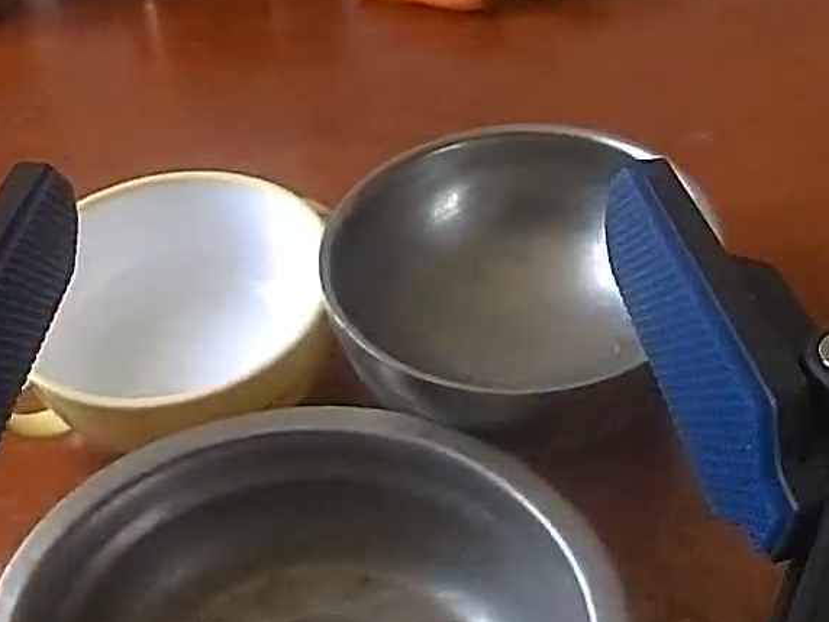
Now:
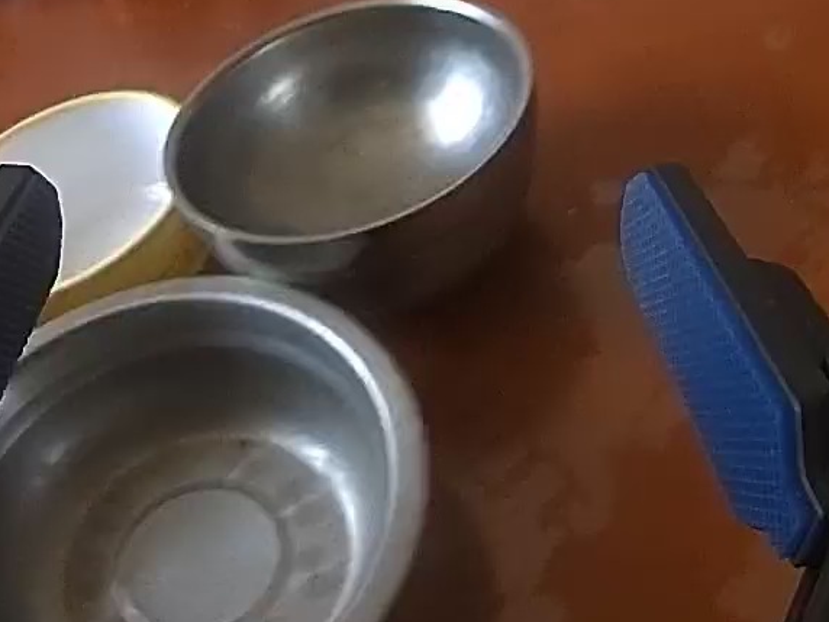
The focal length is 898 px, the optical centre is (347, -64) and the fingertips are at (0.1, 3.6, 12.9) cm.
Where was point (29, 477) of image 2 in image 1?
[138, 600]
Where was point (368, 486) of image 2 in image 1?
out of view
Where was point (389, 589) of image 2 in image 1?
out of view
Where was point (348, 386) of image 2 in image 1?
[517, 537]
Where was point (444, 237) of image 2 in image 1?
[608, 392]
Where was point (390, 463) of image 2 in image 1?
out of view
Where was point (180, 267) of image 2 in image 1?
[327, 393]
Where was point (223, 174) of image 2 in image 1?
[393, 303]
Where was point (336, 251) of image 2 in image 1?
[516, 404]
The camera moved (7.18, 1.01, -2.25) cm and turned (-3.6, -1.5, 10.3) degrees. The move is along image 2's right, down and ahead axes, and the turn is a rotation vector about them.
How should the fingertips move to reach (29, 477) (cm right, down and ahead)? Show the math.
Match in image 1: (138, 600)
Lens distortion: too large to triangulate
Estimated depth ~ 21.8 cm
Right of the camera ~ -9.4 cm
Down from the camera ~ 16.0 cm
From the fingertips = (right, down, depth) - fingertips = (-9.4, 16.0, 21.8) - (0.1, 3.6, 12.9) = (-9.5, 12.4, 8.9) cm
Is that point where the fingertips would close? no
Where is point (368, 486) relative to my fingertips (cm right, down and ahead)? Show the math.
Match in image 1: out of view, so can't triangulate
Estimated depth ~ 19.9 cm
Right of the camera ~ 0.6 cm
Down from the camera ~ 14.1 cm
From the fingertips = (right, down, depth) - fingertips = (0.6, 14.1, 19.9) - (0.1, 3.6, 12.9) = (0.5, 10.5, 7.0) cm
Is that point where the fingertips would close? no
